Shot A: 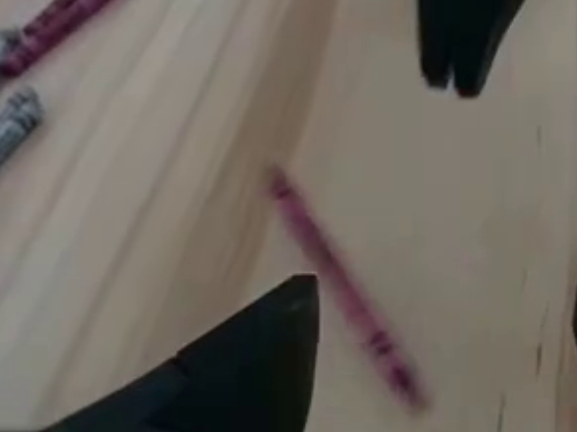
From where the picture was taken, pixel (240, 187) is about 25.7 cm away.
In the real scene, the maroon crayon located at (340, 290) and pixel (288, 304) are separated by 13.2 cm, point to point.
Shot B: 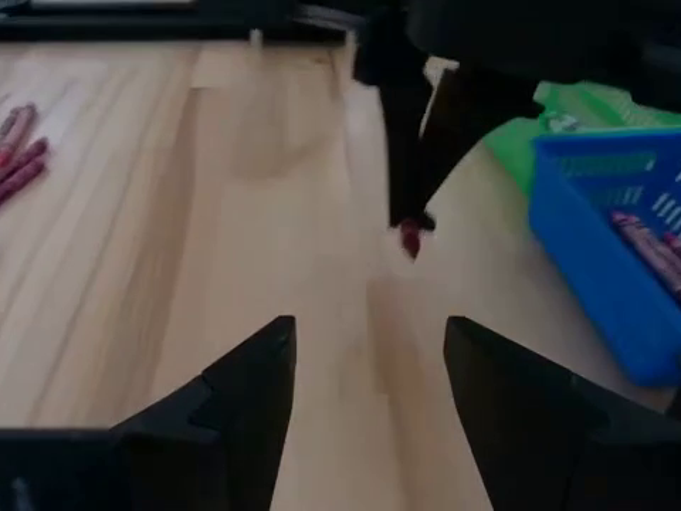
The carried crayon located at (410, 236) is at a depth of 20.2 cm.
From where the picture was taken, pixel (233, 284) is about 26.6 cm away.
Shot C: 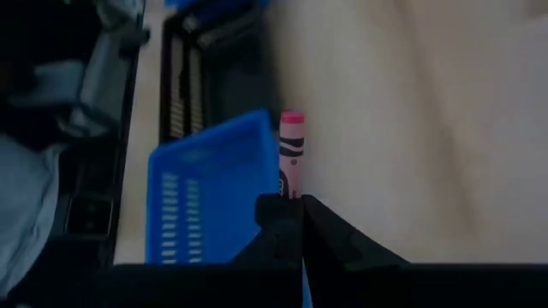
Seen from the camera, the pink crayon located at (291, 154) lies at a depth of 9.4 cm.
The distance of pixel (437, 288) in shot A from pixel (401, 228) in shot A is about 2.8 cm.
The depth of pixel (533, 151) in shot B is 27.4 cm.
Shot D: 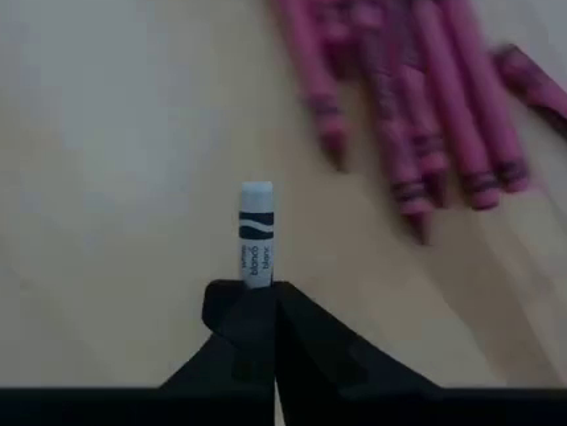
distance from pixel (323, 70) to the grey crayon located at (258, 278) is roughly 7.1 cm
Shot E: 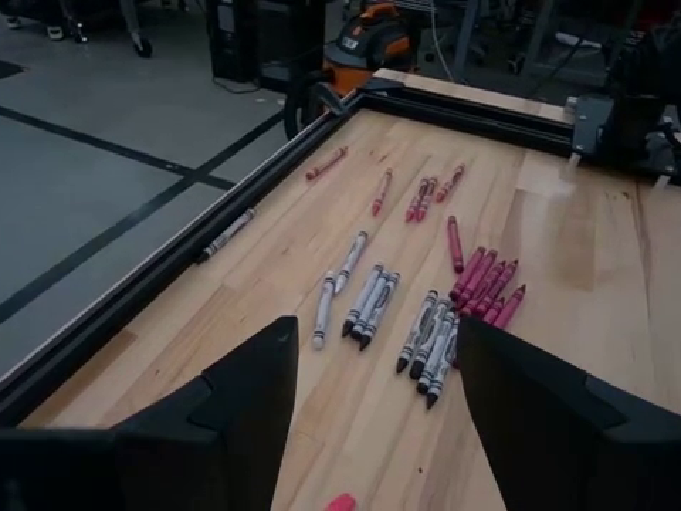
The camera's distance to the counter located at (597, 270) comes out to 44.1 cm.
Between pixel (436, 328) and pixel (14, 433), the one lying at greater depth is pixel (436, 328).
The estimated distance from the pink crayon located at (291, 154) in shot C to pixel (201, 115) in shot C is 20.7 cm.
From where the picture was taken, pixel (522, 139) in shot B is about 31.5 cm away.
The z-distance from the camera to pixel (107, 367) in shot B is 22.6 cm.
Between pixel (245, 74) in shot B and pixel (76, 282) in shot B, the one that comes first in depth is pixel (76, 282) in shot B.
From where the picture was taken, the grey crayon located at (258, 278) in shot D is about 10.1 cm away.
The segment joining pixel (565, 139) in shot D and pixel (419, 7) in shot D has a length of 6.4 cm.
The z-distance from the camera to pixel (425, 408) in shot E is 31.8 cm.
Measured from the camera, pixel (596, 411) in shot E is 6.3 cm away.
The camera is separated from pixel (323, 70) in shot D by 13.6 cm.
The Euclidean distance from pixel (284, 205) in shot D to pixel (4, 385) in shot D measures 11.9 cm.
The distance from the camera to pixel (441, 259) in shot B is 28.7 cm.
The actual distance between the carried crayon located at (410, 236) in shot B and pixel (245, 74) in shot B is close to 33.6 cm.
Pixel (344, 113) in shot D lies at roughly 14.3 cm from the camera.
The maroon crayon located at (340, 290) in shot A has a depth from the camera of 22.3 cm.
